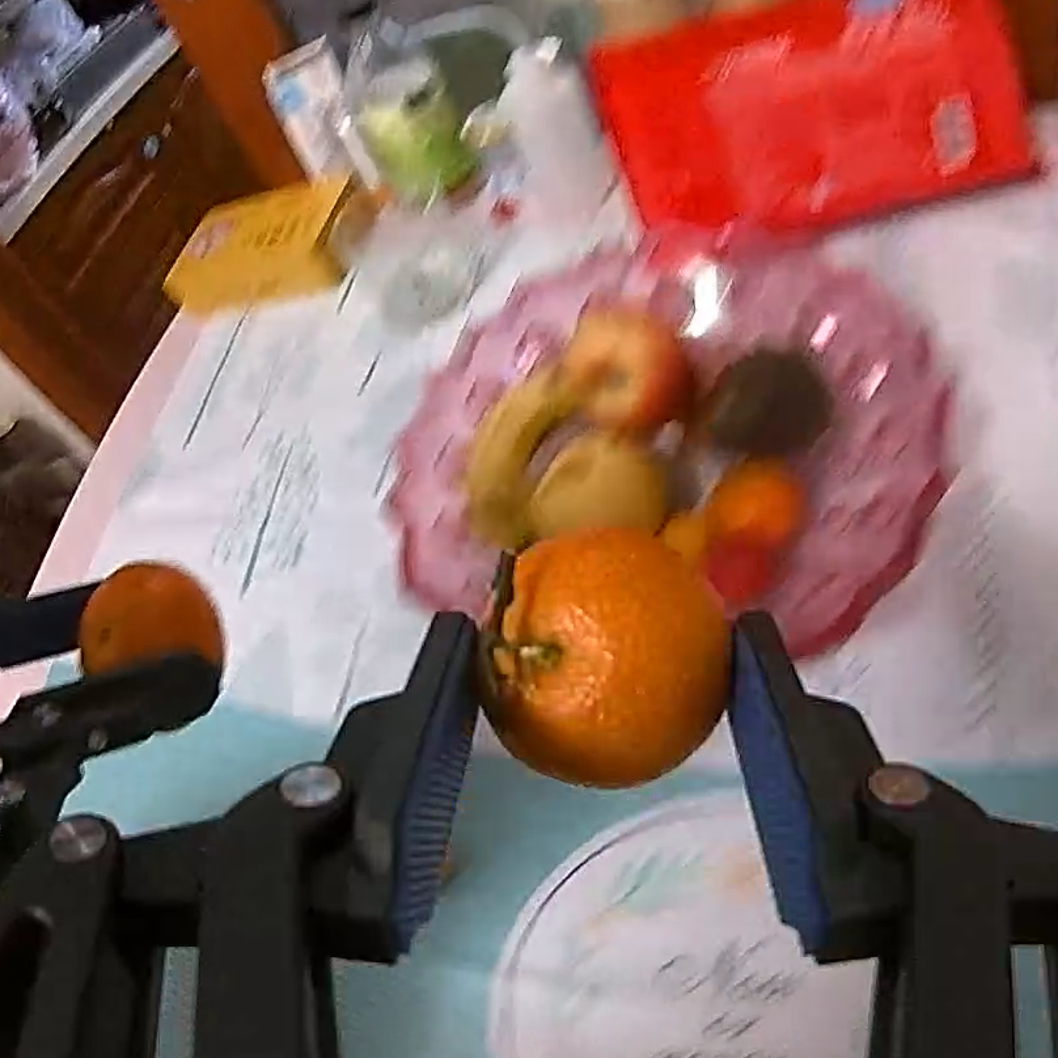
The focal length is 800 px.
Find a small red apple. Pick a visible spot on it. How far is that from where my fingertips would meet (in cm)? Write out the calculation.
Where the fingertips would meet: pixel (608, 643), depth ≈ 12.9 cm
Small red apple: pixel (623, 364), depth ≈ 37.7 cm
Ahead = object depth − fingertip depth = 37.7 − 12.9 = 24.8 cm
Right of the fingertips ≈ 1.0 cm
Down from the fingertips ≈ -6.4 cm
Distance = √(ahead² + right² + down²) = √(24.8² + 1.0² + (-6.4)²) = 25.6 cm
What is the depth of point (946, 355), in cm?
43.7
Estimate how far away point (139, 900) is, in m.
0.06
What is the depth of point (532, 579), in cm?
11.3
